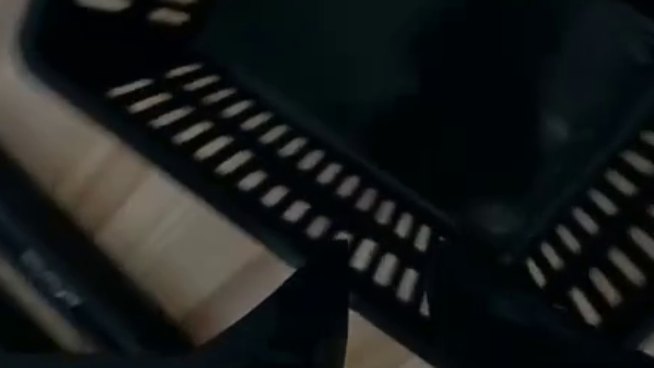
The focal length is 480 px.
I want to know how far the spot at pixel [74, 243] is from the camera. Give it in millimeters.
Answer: 191
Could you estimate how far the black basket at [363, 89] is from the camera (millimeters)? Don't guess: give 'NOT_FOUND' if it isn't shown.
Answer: 149
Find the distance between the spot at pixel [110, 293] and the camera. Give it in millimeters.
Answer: 189
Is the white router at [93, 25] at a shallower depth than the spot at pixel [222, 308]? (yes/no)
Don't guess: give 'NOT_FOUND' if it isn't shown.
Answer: NOT_FOUND
